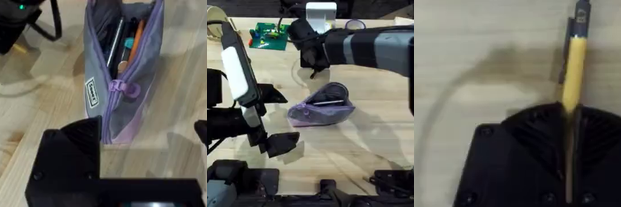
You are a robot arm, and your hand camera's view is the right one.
From this vantage point, how far off is pixel (606, 79)?
Pixel (606, 79) sits about 0.215 m away.
Need depth of the yellow pen @ (575, 51) from the camera.
The depth is 0.194 m.
Distance of pixel (609, 3) from the lens?
Looks like 0.215 m.
what is distance of pixel (554, 73) to the camera
Maybe 0.219 m.
What's the depth to pixel (500, 46)?
Approximately 0.224 m.
Range to pixel (519, 45)?
The camera is 0.222 m from pixel (519, 45).
Estimate how far from the lens pixel (548, 61) is.
The camera is 0.220 m from pixel (548, 61).
How far is pixel (532, 97) from where the picture was taken?
0.221 m or so.
